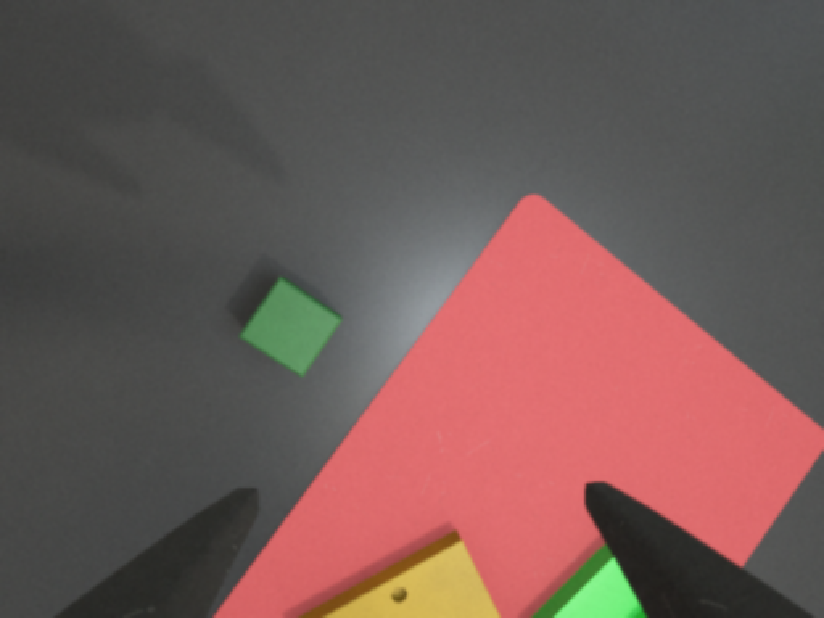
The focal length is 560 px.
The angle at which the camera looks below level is 81°.
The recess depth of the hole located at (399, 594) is 6mm.
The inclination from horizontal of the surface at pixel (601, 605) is 0°.
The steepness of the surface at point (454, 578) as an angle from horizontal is 0°.
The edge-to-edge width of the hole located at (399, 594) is 9mm.
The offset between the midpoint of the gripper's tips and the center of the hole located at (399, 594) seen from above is 131mm.
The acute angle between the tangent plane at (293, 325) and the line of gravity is 90°.
